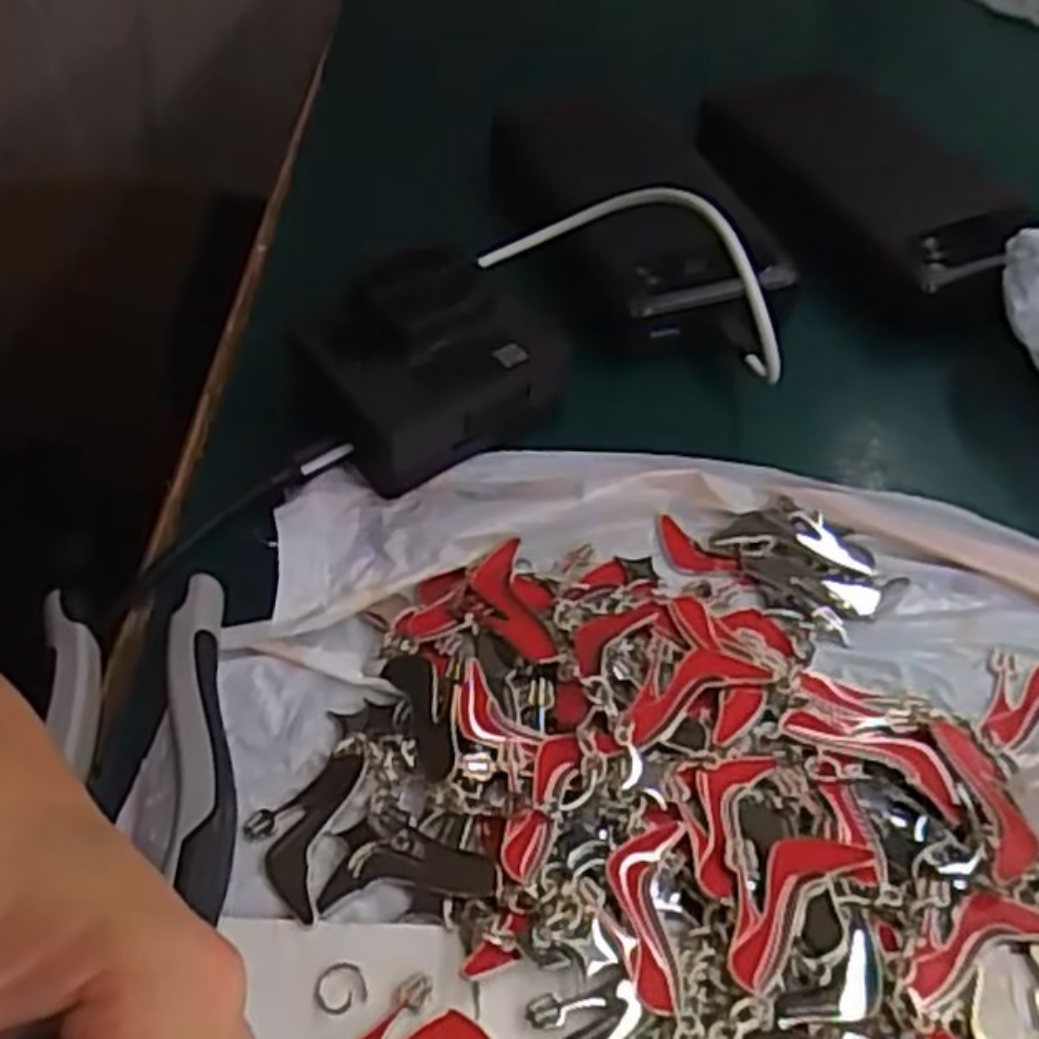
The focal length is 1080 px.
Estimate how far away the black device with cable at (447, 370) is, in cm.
37.4
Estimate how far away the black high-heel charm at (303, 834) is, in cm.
28.7
